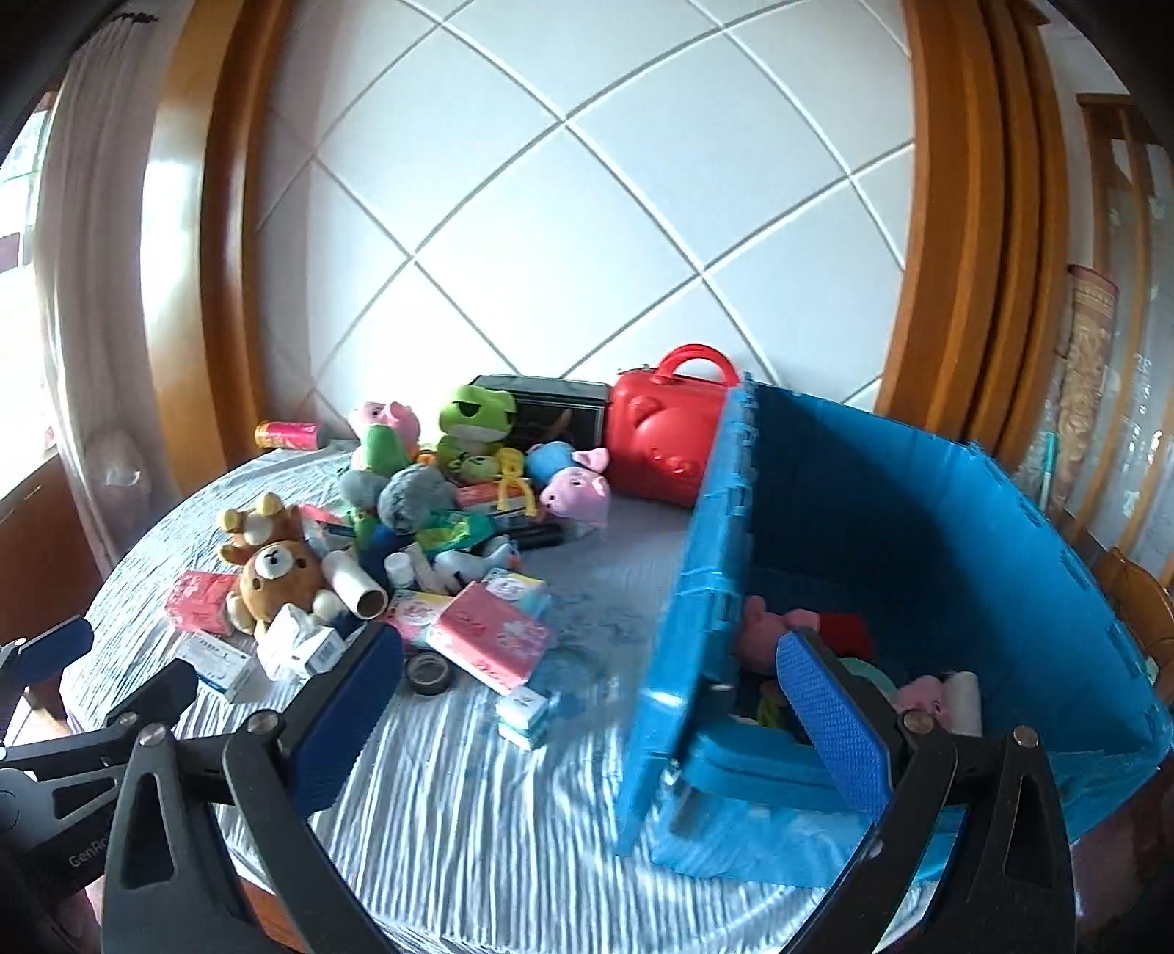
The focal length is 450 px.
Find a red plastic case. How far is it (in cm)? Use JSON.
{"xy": [662, 415], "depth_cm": 75.4}
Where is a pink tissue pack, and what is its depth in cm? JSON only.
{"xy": [478, 630], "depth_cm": 45.3}
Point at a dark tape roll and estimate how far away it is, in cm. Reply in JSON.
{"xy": [430, 674], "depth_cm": 47.0}
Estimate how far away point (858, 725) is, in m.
0.07
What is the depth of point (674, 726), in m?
0.14
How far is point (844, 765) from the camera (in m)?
0.07
